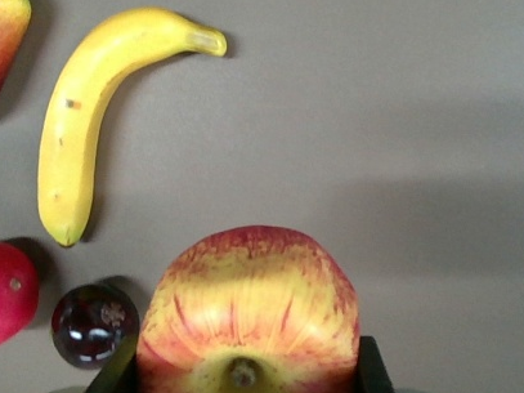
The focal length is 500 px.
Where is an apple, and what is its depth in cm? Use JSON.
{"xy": [247, 340], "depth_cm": 12.9}
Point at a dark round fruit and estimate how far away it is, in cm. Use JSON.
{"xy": [93, 316], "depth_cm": 34.2}
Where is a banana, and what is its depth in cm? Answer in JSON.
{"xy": [134, 39], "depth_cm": 32.6}
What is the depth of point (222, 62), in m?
0.357
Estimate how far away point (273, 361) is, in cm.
13.1
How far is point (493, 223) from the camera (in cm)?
35.6
